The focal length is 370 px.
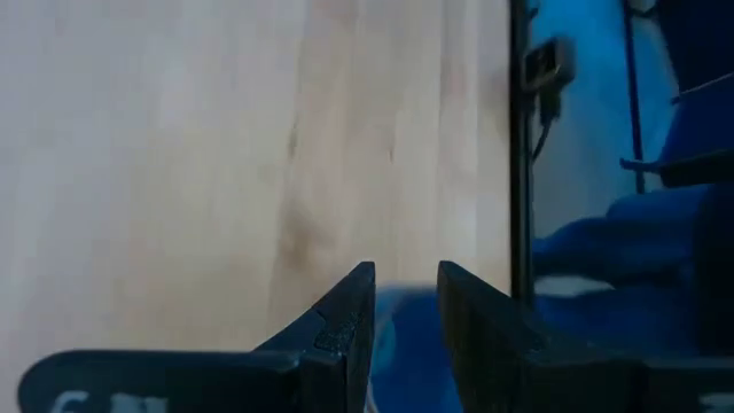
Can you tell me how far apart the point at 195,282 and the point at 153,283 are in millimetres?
25

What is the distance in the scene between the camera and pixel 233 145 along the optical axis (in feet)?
0.904

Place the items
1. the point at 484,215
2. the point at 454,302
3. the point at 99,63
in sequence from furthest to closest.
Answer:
the point at 484,215 > the point at 99,63 > the point at 454,302

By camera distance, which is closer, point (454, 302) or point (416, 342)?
point (454, 302)

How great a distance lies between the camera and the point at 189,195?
0.257 m

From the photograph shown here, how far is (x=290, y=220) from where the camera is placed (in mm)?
285

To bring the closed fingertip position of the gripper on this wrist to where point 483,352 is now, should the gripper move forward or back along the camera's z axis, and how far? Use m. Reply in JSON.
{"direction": "back", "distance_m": 0.037}

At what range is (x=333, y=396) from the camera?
0.050 meters

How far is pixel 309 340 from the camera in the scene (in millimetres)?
62

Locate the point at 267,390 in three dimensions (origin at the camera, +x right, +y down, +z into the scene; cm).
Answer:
(-1.0, 1.8, 3.6)

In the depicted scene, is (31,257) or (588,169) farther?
(588,169)

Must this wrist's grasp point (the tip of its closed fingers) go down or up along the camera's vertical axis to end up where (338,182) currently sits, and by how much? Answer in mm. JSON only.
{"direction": "up", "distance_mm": 42}

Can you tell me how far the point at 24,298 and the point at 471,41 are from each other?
0.431m

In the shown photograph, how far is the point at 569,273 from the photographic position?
1.334 ft

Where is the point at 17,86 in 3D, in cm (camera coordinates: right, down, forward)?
(-21.6, -7.6, 22.6)

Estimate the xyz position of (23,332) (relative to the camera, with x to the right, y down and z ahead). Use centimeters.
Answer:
(-19.8, 6.9, 21.0)

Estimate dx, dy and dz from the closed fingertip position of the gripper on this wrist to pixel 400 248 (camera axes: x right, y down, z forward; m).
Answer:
(0.016, 0.014, 0.213)

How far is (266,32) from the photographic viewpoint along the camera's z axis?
301 millimetres

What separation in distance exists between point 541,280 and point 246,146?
0.318 metres

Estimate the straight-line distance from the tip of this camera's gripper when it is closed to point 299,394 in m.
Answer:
0.075

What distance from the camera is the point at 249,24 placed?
29.5 centimetres

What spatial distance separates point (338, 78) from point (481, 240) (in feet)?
0.662

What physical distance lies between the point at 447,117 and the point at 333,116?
12.2 centimetres

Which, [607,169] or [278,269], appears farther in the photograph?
[607,169]

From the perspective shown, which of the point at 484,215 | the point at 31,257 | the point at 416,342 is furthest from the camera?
the point at 484,215

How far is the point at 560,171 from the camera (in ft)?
1.399

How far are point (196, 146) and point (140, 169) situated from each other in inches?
1.54
